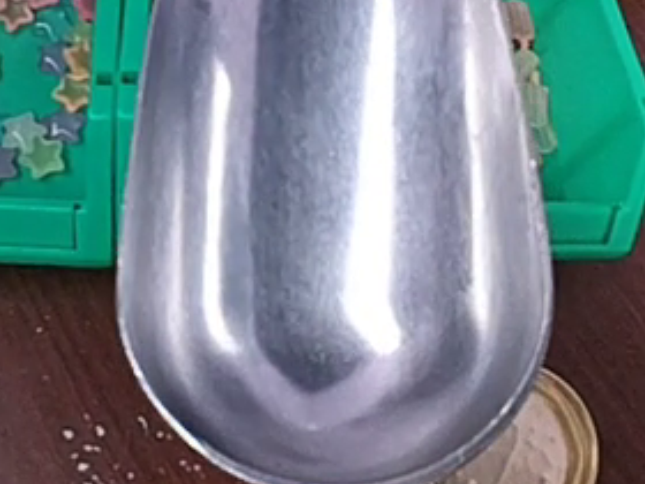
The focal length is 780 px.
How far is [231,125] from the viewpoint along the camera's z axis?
12.5 centimetres

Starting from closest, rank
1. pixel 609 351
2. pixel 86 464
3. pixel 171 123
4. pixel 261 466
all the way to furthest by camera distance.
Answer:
pixel 261 466, pixel 171 123, pixel 86 464, pixel 609 351

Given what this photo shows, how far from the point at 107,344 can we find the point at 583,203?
0.225 meters

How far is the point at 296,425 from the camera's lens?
10.5 centimetres

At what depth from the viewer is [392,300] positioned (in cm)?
11.5

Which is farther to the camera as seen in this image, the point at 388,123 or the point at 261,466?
the point at 388,123

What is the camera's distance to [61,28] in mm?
375

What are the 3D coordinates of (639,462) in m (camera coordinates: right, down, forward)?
(0.155, 0.113, 0.358)

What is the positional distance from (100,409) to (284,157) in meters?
0.227

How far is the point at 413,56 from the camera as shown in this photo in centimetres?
12.9

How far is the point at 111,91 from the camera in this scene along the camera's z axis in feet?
0.933

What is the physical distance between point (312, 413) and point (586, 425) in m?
0.280

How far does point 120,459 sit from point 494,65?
250 millimetres

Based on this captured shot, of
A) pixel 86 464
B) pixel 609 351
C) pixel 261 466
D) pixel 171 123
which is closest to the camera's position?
pixel 261 466

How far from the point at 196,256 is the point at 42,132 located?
0.882 feet

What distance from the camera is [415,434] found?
10.0 centimetres

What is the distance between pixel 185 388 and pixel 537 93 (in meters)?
0.360

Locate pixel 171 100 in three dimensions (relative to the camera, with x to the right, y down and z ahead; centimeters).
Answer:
(-2.3, -2.1, 11.6)

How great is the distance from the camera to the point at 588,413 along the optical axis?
1.149ft

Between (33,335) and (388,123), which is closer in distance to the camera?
(388,123)

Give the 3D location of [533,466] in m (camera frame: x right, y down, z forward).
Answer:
(0.096, 0.106, 0.345)

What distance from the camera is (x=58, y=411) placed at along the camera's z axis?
1.024 feet

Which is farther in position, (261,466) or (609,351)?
(609,351)
